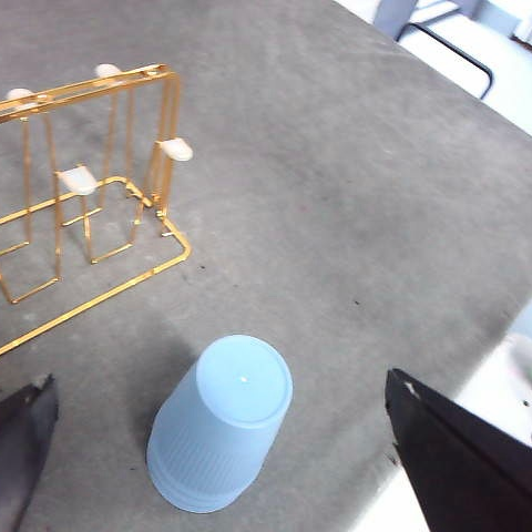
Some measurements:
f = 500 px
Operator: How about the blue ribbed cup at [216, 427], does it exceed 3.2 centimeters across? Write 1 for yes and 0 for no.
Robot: 1
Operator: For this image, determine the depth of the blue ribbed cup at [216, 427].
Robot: Depth: 29.0 centimeters.
